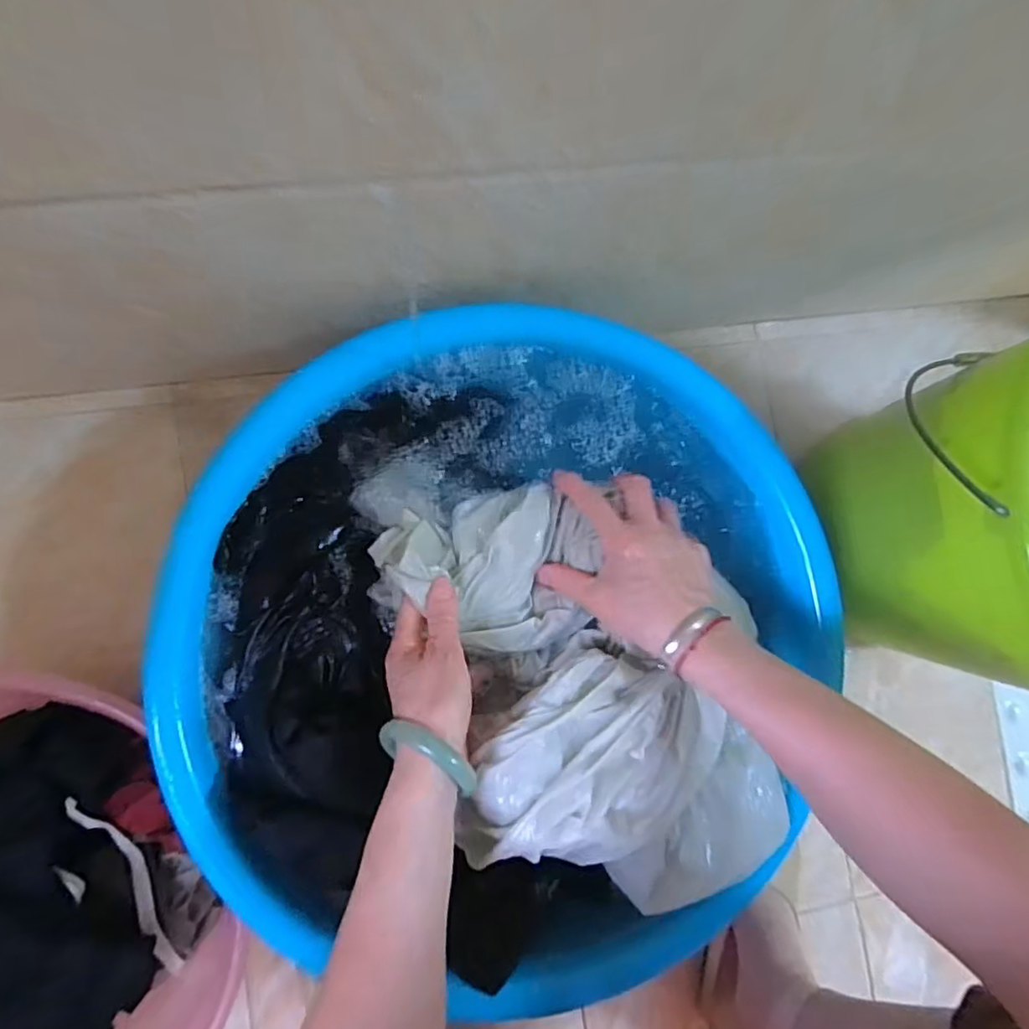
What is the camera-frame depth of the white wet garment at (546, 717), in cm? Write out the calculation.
Edges: (363, 483), (690, 905)
True size parallel to the image plane ≈ 37.2 cm
Size in the image = √((690 − 363)² + (905 − 483)²) = 534 px
Focal length ≈ 610 px
Depth = focal length × true size ÷ size in the image = 610 × 37.2 ÷ 534 = 42.5 cm
